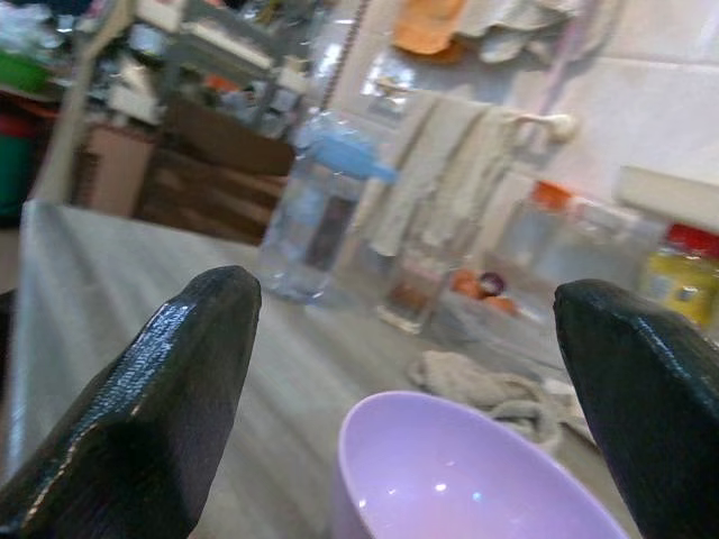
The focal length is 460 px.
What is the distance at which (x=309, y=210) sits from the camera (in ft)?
1.49

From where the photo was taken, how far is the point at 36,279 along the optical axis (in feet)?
1.03

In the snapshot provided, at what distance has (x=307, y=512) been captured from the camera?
0.21m

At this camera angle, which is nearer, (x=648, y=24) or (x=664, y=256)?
(x=664, y=256)

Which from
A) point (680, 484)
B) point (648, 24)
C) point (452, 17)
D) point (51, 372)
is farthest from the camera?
point (452, 17)

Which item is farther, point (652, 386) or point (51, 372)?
point (51, 372)

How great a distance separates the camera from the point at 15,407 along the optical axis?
20.8 centimetres

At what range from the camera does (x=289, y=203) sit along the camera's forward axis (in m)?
0.46

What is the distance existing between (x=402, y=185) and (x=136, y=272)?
2.239 ft

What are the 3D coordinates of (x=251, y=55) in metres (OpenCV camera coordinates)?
(-0.265, -0.512, 1.109)

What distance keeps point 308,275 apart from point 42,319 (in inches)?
9.66

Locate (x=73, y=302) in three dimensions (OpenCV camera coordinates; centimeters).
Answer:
(-19.3, 2.6, 30.5)

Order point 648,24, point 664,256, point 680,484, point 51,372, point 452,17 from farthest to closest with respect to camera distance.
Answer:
point 452,17, point 648,24, point 664,256, point 51,372, point 680,484

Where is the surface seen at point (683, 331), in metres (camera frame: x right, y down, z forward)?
(0.049, 0.010, 0.068)

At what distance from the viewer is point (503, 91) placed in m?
0.98

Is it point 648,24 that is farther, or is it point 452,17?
point 452,17

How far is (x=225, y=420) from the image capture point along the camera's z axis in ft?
0.27

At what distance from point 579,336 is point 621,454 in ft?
0.07

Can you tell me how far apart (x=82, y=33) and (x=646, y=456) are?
1.30 m

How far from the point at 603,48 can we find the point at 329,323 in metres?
0.79

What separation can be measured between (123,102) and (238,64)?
0.930ft

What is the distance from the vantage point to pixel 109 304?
1.052 ft

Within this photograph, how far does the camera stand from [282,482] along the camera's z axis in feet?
0.74
